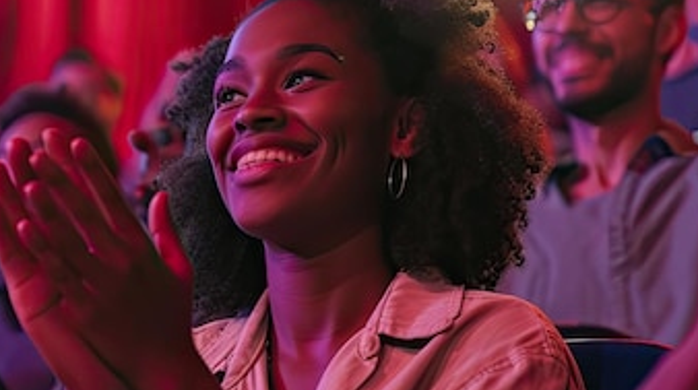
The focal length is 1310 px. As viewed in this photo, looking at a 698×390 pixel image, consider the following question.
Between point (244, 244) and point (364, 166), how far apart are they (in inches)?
9.1

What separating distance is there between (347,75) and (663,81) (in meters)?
1.16

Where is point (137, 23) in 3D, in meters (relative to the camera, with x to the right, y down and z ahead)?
(-0.54, -0.43, 3.33)

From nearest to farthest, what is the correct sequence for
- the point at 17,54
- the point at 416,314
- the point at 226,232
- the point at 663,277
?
the point at 416,314 < the point at 226,232 < the point at 663,277 < the point at 17,54

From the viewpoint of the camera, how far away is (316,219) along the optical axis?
1259 millimetres

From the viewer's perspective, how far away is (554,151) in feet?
7.73

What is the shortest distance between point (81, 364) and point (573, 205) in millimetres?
1339

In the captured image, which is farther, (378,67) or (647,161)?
(647,161)

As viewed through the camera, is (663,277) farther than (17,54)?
No

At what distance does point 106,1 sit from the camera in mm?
3367

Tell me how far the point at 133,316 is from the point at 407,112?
48 centimetres

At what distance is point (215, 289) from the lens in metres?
1.45

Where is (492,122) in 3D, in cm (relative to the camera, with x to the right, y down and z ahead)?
(15, -8, 138)

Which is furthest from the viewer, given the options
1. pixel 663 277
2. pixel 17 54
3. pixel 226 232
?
pixel 17 54

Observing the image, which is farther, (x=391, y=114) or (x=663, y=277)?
(x=663, y=277)

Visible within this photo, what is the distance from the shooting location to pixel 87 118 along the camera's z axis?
2.71 meters

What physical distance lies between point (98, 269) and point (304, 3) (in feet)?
1.53

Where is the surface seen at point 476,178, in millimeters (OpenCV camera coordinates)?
(132, -17, 1355)

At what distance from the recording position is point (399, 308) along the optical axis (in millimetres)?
1228

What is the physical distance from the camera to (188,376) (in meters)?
0.99

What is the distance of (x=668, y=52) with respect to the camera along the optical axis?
226 centimetres

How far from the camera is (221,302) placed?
1448 mm

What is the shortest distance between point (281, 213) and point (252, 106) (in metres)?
0.11
